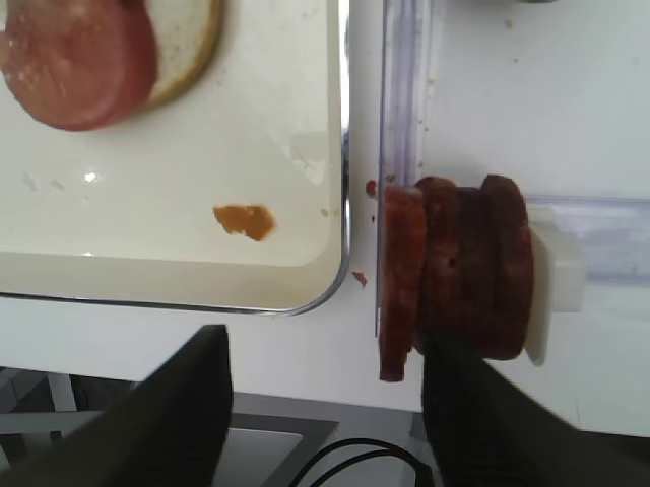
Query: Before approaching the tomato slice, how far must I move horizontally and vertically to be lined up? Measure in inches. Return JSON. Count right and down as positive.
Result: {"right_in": -3.4, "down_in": -2.3}
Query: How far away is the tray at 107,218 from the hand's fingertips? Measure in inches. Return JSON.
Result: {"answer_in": 5.7}
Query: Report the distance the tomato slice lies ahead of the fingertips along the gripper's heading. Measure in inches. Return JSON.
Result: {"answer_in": 3.2}
